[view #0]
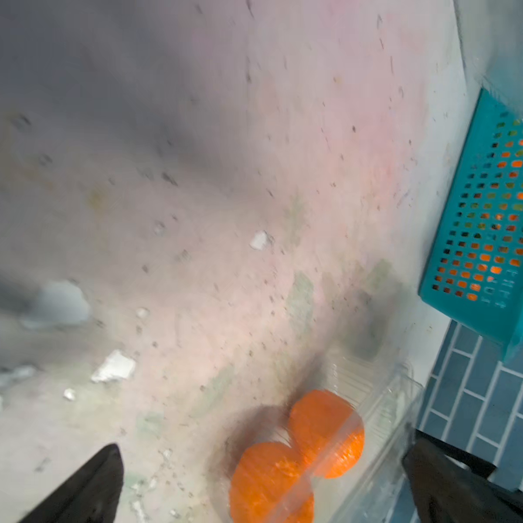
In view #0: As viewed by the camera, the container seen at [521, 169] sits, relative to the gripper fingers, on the right.
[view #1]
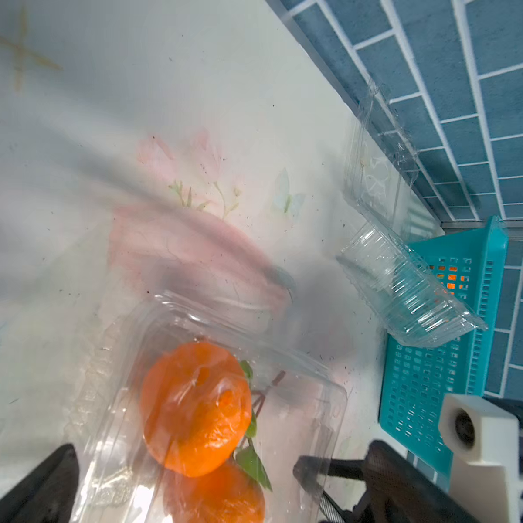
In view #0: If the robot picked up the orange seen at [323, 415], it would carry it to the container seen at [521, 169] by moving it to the right in the frame.
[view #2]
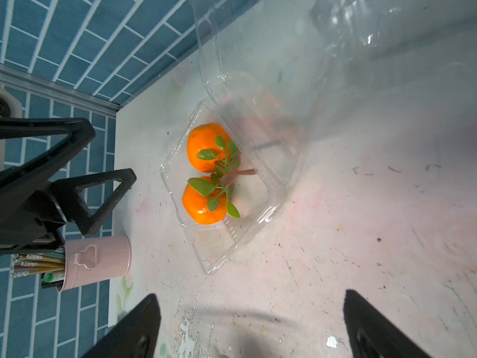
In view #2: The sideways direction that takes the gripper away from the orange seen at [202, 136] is right.
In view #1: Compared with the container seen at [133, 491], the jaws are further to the right in the image.
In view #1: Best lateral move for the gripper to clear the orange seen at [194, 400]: right.
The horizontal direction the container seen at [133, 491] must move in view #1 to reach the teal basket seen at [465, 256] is right.
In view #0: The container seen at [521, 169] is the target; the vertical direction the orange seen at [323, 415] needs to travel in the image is up.
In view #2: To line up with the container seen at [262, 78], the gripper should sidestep right.
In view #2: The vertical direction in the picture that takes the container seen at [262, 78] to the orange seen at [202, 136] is down.
